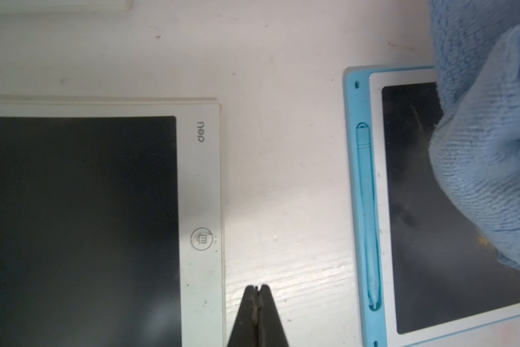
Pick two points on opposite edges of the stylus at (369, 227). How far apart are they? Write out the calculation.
Real size ≈ 12.6 cm
Edge pixels: (362, 122), (375, 310)
Size in pixels = √((375 - 362)² + (310 - 122)²) = 188 px
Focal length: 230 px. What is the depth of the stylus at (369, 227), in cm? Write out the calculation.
Depth = focal length × real size / size in pixels = 230 × 12.6 / 188 = 15.4 cm
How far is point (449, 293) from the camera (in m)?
0.172
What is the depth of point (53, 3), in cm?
12.1
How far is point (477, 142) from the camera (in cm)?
8.6
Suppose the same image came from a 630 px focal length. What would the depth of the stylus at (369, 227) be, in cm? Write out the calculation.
Depth = focal length × real size / size in pixels = 630 × 12.6 / 188 = 42.2 cm
